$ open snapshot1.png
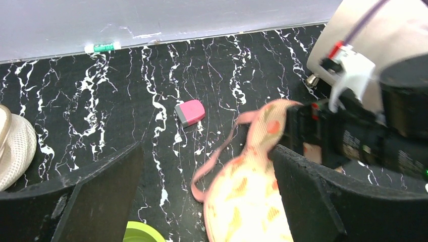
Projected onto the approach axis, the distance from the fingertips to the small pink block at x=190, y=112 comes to 21 cm.
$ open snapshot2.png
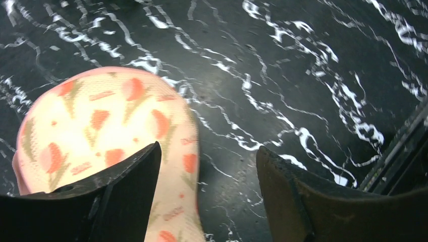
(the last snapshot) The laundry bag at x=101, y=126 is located 12 cm from the end effector's fingertips.
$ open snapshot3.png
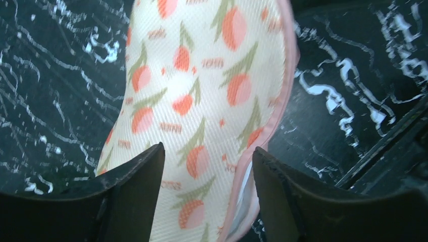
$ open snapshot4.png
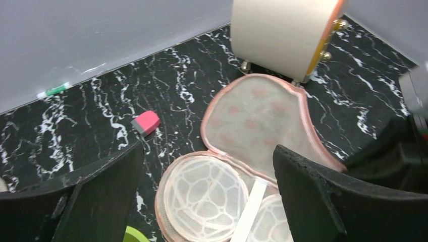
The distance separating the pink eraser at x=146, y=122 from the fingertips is 34 cm.
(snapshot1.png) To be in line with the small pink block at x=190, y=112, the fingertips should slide 4 cm to the left.
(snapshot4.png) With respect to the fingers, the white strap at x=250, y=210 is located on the right.
